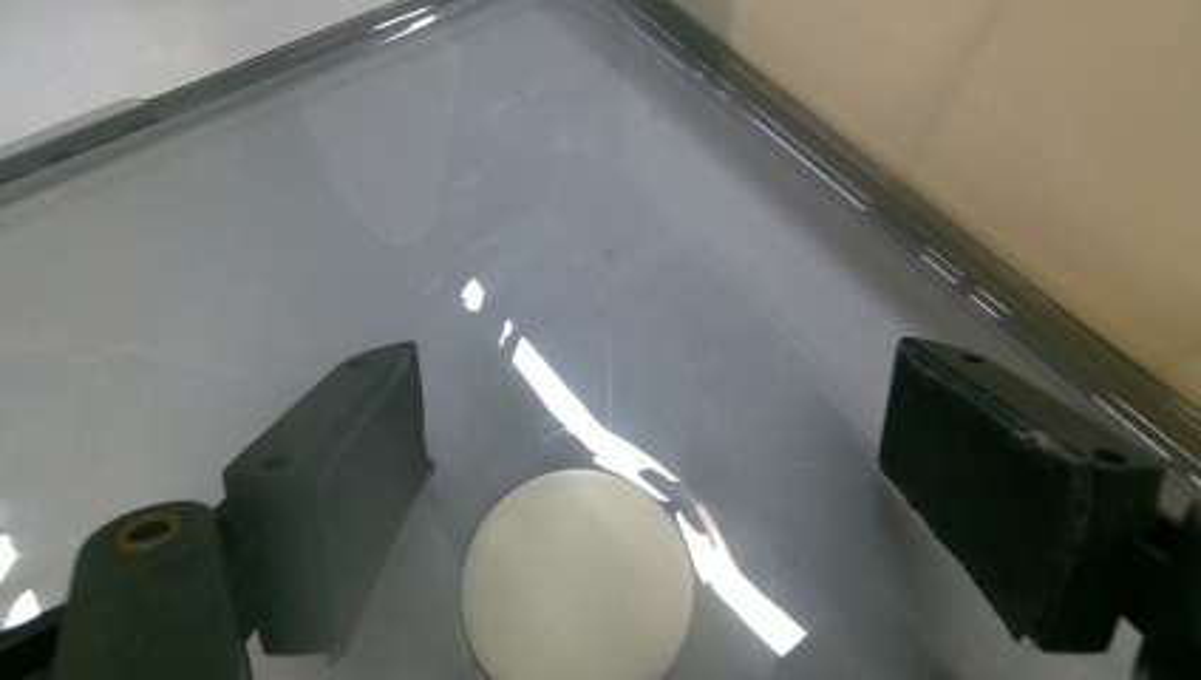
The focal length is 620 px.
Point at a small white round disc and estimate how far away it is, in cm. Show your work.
Position in the image: (576, 573)
Edge pixels: (465, 575), (689, 575)
Size in the image = 689 - 465 = 224 px
True size ≈ 3.4 cm
Distance = focal length × true size / size in the image = 620 × 3.4 / 224 = 9.4 cm
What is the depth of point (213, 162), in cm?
14.4
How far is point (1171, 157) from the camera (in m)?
0.093
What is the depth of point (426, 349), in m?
0.119
